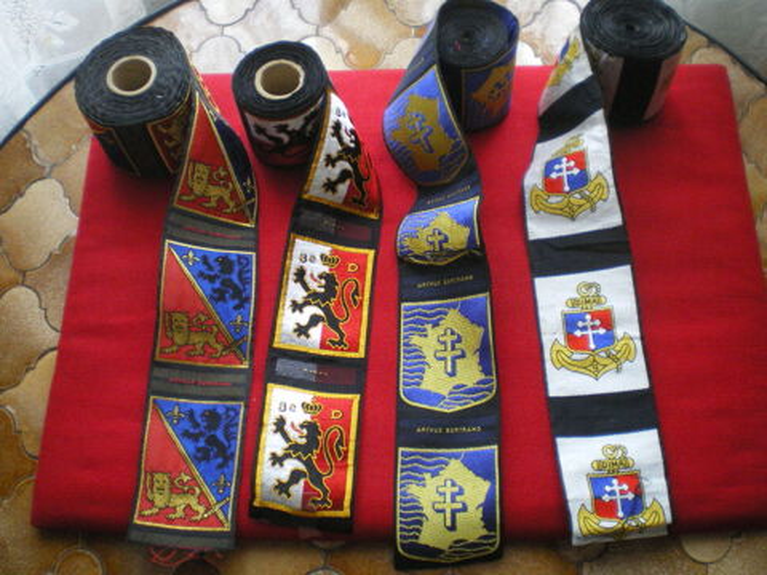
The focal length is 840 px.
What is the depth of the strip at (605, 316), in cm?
53.1
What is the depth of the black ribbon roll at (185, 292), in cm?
52.2
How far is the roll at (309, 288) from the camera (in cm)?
52.5
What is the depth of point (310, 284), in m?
0.494
